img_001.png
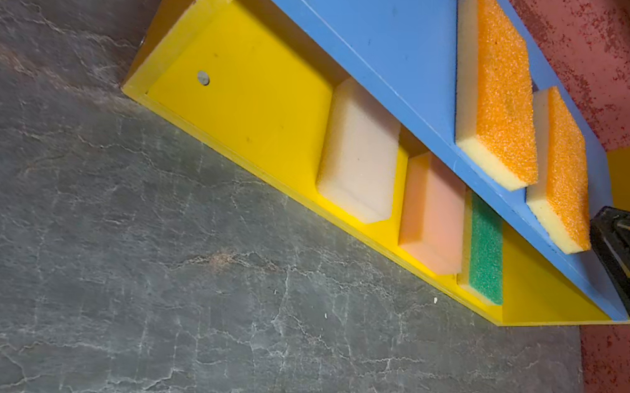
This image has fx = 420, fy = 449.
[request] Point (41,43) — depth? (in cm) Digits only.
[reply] 24.7
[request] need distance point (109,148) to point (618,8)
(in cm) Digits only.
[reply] 54.0
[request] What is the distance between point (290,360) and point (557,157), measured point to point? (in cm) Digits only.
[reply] 25.3
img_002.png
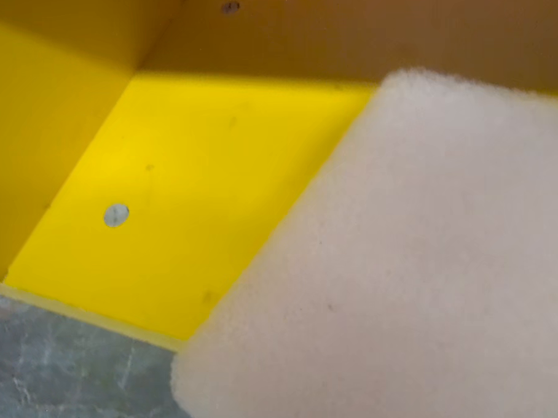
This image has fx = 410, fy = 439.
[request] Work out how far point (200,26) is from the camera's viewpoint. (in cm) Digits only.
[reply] 21.9
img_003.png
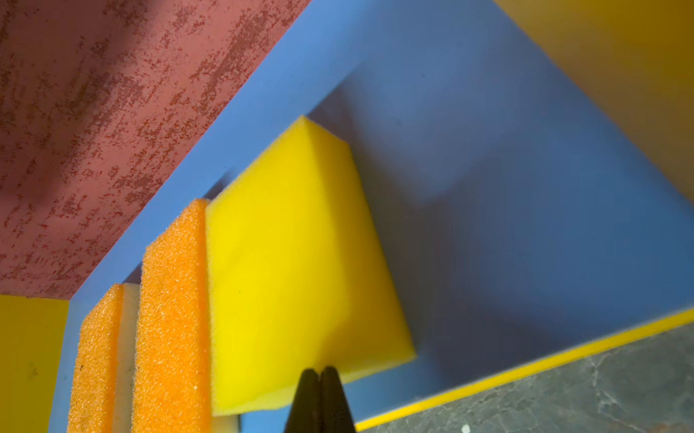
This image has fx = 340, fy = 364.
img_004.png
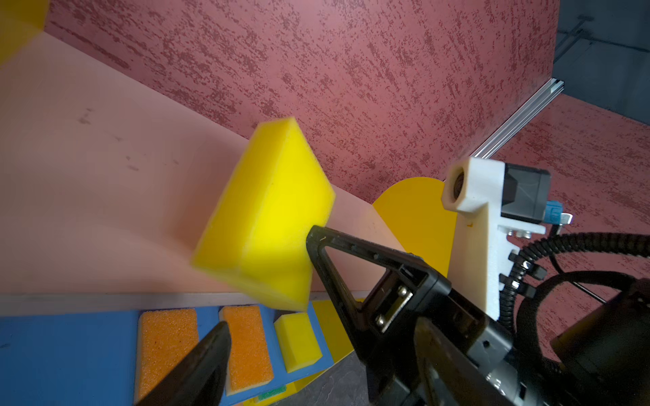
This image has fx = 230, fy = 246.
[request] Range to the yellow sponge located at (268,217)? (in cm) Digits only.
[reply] 11.9
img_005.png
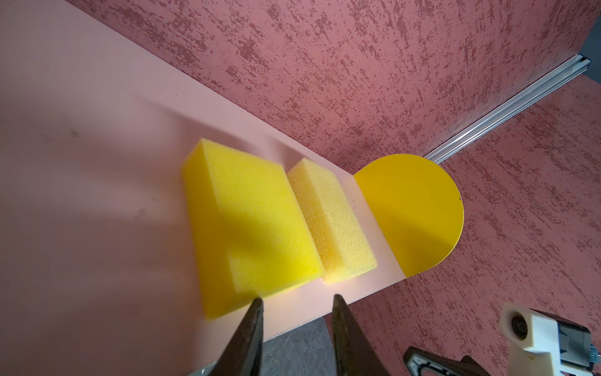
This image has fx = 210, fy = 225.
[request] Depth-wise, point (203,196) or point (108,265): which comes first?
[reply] point (108,265)
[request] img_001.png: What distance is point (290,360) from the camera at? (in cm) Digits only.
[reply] 31.8
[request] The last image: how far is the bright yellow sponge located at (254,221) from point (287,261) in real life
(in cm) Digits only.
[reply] 2.9
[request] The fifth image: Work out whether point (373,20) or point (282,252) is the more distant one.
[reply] point (373,20)
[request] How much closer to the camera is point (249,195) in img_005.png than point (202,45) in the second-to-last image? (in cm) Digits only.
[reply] 16.6
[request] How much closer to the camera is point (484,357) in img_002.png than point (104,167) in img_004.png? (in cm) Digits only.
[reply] 3.3
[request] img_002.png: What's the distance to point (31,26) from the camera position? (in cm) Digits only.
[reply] 13.9
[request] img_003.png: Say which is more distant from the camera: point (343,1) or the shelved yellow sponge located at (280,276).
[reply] point (343,1)
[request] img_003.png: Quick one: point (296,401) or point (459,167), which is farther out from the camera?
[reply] point (459,167)
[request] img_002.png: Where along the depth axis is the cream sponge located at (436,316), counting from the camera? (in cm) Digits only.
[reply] 10.1
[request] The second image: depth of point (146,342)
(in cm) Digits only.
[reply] 13.1
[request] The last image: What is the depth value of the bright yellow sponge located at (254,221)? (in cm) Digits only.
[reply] 11.7
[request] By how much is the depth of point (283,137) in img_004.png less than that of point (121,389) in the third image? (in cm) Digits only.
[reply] 8.2
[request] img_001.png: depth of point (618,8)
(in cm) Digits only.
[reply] 47.7
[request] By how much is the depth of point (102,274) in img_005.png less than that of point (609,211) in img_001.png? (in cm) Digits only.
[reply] 24.9
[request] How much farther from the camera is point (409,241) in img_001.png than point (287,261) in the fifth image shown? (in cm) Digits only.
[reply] 29.2
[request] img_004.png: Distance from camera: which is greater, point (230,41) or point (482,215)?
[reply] point (230,41)
